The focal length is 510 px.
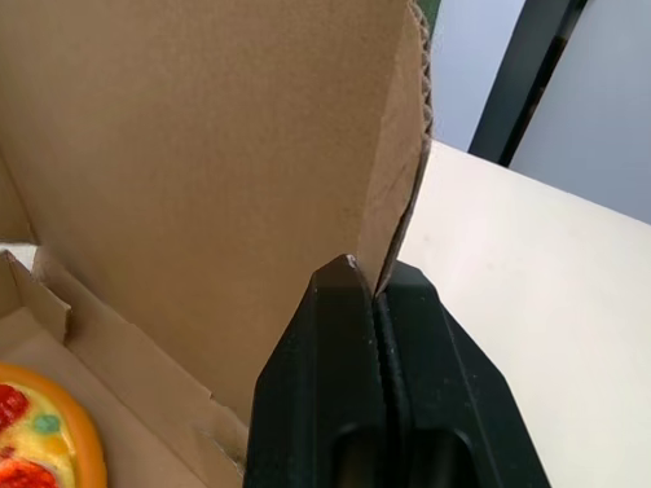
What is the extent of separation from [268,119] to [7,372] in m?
0.210

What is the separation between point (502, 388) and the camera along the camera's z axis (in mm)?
65

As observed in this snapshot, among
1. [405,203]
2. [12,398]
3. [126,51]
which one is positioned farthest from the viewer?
[12,398]

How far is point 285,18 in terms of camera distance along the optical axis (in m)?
0.101

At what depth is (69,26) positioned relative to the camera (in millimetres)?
151

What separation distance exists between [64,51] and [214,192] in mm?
72

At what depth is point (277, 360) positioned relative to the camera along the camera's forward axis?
0.069m

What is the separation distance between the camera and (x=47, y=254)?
27.8cm

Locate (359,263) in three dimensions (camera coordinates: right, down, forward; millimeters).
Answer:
(6, 3, 90)

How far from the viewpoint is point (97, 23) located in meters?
0.141

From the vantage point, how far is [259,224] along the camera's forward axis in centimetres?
14.1

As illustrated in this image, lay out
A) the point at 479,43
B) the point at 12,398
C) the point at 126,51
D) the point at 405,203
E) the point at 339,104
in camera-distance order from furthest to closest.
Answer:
the point at 479,43, the point at 12,398, the point at 126,51, the point at 339,104, the point at 405,203

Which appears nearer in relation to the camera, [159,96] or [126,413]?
[159,96]

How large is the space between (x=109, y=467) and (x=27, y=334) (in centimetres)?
9.4

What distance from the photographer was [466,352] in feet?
0.223

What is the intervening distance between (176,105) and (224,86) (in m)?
0.023

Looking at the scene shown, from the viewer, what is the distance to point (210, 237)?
0.533 feet

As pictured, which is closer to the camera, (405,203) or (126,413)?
(405,203)

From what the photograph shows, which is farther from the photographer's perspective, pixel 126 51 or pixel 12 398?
pixel 12 398

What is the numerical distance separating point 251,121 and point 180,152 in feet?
0.117

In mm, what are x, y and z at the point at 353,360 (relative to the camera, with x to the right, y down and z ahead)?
(4, 15, 65)

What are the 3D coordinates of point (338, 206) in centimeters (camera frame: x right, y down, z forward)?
(0.3, -0.9, 11.8)
